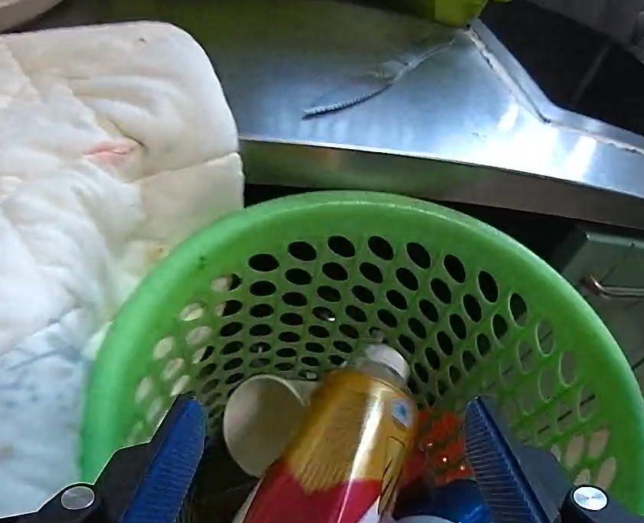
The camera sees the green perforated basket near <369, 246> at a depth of 0.270 m.
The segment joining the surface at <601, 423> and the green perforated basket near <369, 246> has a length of 0.170 m.
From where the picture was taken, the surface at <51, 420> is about 0.122 m away.
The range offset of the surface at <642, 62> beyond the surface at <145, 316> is 0.414 m.
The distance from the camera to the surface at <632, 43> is 0.652 m.
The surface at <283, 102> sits 0.252 m from the camera.
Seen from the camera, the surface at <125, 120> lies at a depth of 0.193 m.
